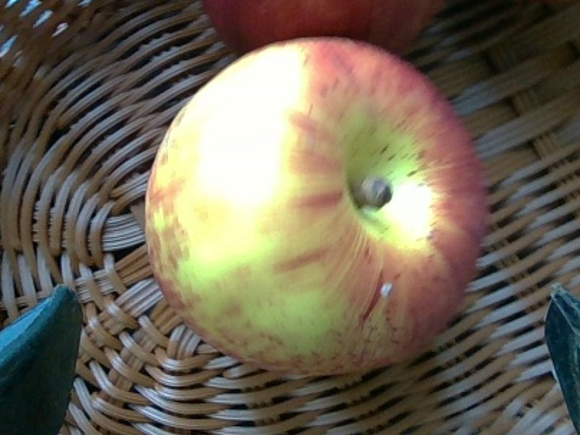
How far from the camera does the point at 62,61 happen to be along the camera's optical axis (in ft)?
0.603

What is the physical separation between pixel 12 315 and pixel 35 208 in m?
0.033

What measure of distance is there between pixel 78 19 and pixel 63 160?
0.155 feet

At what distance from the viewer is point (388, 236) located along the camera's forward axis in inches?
4.16

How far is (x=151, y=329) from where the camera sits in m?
0.171

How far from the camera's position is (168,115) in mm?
184

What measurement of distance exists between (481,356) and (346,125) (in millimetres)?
102

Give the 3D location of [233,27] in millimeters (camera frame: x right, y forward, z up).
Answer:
(-15, 144, 49)

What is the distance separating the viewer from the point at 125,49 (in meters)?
0.186

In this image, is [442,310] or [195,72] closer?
[442,310]

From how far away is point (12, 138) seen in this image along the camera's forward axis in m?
0.179

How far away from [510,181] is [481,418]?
0.244ft

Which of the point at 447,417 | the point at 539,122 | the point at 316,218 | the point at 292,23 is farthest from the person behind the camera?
the point at 539,122

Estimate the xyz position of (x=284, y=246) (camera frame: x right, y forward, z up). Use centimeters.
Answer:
(-0.1, 9.6, -0.5)

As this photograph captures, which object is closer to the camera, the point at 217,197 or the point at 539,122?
the point at 217,197

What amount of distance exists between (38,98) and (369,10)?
4.60 inches

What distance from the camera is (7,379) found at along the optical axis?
7.4 cm

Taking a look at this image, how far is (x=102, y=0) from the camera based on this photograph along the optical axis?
18.4 centimetres

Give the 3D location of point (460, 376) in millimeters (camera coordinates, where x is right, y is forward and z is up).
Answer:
(50, 174, -47)

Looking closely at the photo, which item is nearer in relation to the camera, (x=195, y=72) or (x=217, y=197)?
(x=217, y=197)

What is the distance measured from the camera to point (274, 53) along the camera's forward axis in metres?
0.113

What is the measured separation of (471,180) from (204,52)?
107 millimetres

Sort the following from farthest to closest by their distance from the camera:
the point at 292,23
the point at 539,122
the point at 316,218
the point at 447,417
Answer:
1. the point at 539,122
2. the point at 447,417
3. the point at 292,23
4. the point at 316,218
